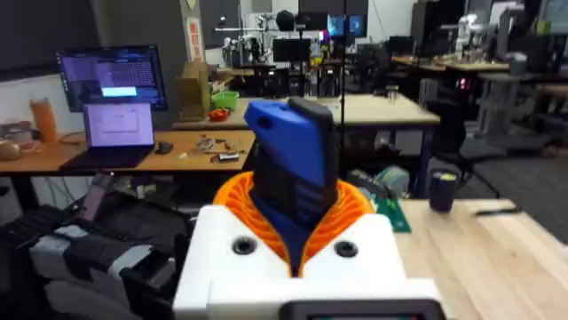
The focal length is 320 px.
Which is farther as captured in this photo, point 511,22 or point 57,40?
point 511,22

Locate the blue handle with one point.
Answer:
[292, 173]

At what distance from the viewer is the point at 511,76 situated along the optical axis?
3.63m

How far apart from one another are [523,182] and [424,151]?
50.51 inches

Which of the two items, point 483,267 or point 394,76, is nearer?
point 483,267

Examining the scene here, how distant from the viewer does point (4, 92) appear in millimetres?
1876

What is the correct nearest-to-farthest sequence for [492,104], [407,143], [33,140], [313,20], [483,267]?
1. [483,267]
2. [33,140]
3. [407,143]
4. [492,104]
5. [313,20]

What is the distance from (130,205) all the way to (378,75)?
474.7cm

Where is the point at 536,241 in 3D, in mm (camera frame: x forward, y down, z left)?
(743, 197, -571)

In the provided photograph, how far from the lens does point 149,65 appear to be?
1731mm

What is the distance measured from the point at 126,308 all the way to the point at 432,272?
55.8 centimetres

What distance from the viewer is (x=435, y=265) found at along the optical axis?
67.5cm

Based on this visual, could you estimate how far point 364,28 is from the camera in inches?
216.32

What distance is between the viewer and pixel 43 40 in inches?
85.96

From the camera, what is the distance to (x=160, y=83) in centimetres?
176.4

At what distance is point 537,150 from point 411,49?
271.6cm

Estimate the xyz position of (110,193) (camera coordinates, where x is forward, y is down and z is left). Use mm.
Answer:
(919, 107, 503)

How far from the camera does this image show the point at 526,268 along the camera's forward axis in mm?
662
